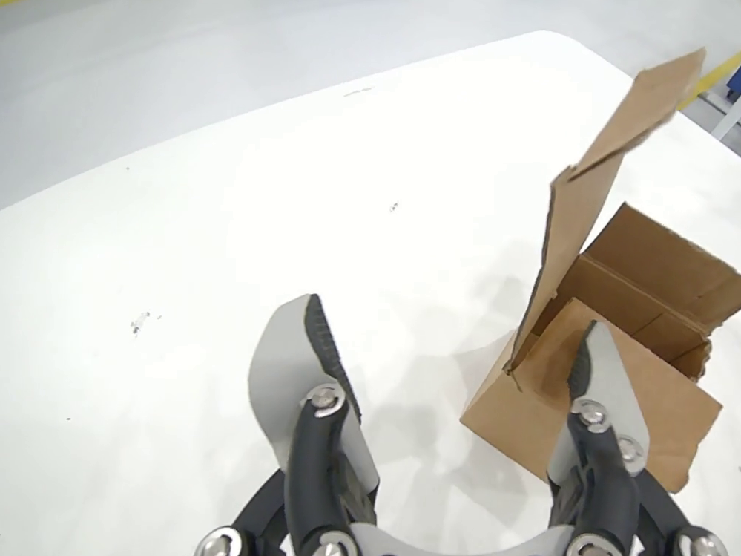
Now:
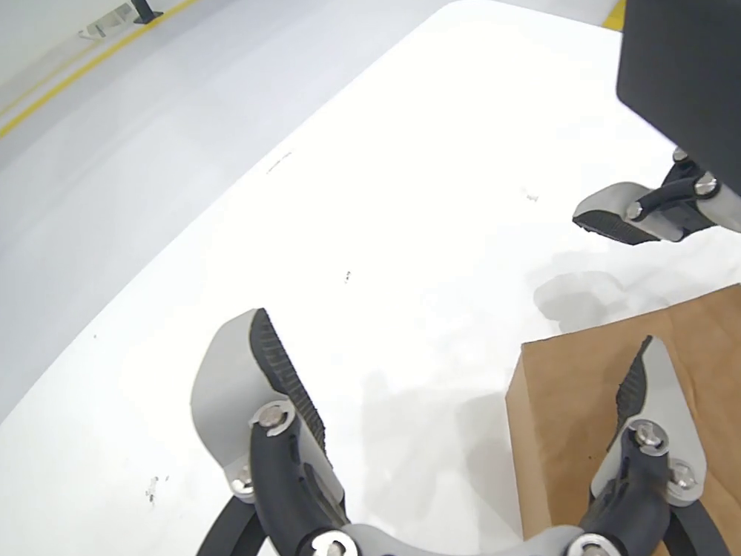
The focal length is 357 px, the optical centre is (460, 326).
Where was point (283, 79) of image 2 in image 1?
[350, 46]
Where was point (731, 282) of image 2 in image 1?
[714, 332]
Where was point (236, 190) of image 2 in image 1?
[309, 99]
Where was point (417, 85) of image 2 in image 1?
[497, 81]
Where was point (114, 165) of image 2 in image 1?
[155, 58]
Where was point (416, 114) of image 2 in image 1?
[490, 104]
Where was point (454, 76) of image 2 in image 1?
[531, 87]
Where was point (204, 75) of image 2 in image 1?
[275, 12]
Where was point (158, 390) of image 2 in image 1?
[177, 237]
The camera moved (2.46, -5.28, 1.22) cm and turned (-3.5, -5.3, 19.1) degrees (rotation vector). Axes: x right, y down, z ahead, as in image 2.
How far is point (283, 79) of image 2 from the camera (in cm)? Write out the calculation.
Same point in image 1: (350, 46)
Lens distortion: too large to triangulate
Depth by eye ≈ 154.2 cm
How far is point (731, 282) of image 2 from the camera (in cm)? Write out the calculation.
Same point in image 1: (714, 332)
Lens distortion: too large to triangulate
Depth by eye ≈ 25.0 cm
